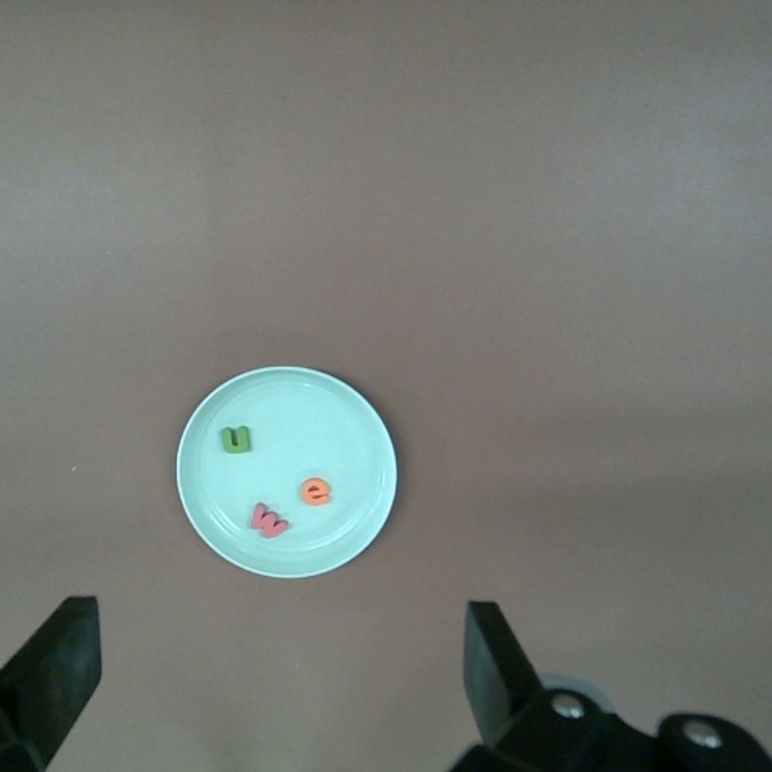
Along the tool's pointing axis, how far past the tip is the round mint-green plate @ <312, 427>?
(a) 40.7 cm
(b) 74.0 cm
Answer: (a) 40.7 cm
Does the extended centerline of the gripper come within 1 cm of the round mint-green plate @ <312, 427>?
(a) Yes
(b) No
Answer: (b) No
